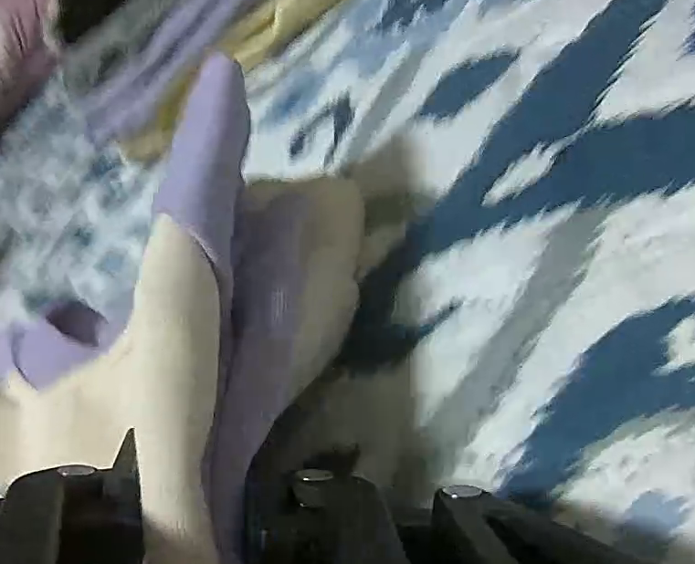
(1) Pixel 500,248 — depth?
Solution: 178 millimeters.
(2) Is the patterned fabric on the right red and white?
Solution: No, the patterned fabric on the right is blue, white and grey.
(3) Between pixel 52,279 and the spot at 1,51, how much farther out is the latter?
Solution: 661 millimeters.
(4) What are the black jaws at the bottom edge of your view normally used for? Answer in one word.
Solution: Gripping
(5) Need depth of pixel 424,161 from the camera.
Solution: 223 millimeters.
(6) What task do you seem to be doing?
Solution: You seem to be handling a cream and purple cloth item on a patterned fabric surface, perhaps to pick it up or move it.
